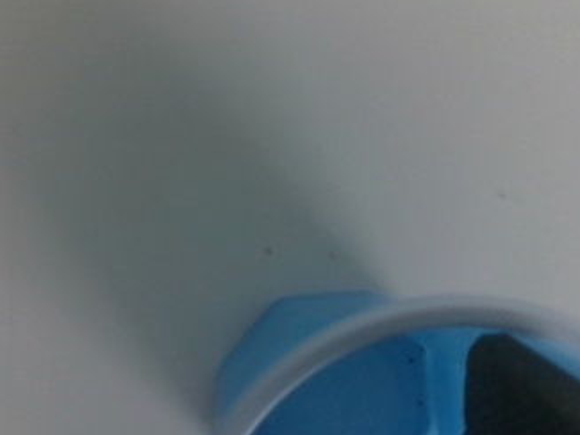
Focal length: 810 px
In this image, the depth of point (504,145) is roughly 19.1 centimeters.
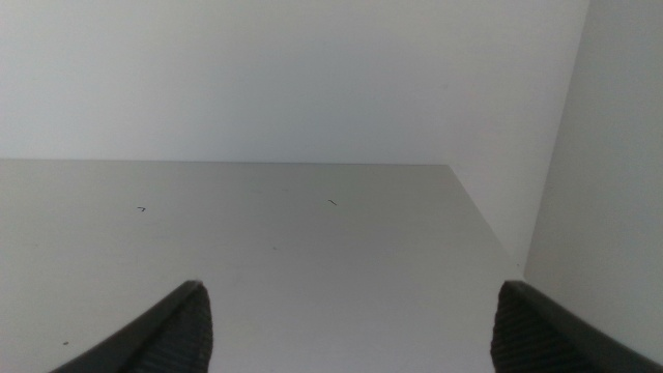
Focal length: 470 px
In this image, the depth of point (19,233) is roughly 47.5 centimeters.
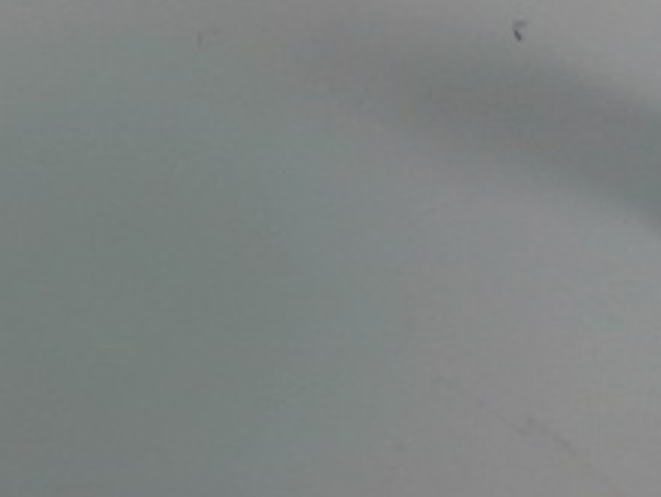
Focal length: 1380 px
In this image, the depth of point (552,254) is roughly 44.0 centimeters.
